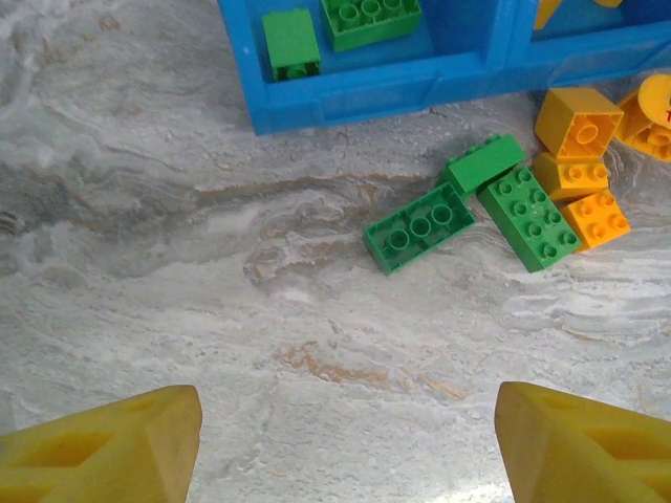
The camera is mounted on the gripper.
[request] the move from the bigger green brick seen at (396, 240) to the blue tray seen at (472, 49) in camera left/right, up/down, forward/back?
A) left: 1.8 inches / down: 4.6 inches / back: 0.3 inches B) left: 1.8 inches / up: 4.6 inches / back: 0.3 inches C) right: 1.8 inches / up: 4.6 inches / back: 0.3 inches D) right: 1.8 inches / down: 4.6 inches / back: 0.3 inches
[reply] C
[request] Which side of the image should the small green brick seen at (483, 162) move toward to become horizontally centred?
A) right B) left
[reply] B
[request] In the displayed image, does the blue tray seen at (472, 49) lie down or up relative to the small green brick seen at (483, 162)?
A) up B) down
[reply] A
